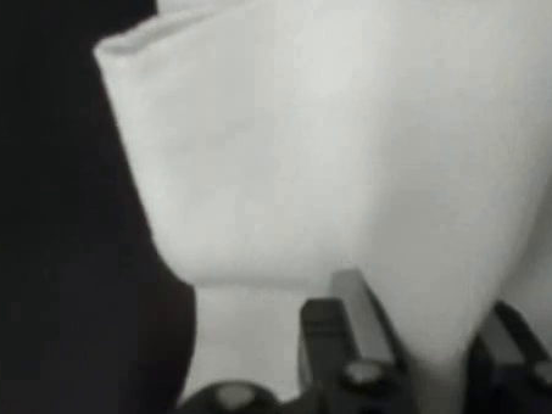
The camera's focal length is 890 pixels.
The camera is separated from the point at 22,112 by 6.5 inches.
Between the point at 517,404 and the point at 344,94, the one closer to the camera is the point at 517,404.
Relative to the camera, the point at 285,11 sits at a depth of 6.2 inches.
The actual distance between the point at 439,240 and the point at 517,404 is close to 1.3 inches.
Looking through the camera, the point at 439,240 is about 5.9 inches away.
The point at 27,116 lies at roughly 6.6 inches from the camera.
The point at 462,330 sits 6.0 inches from the camera.
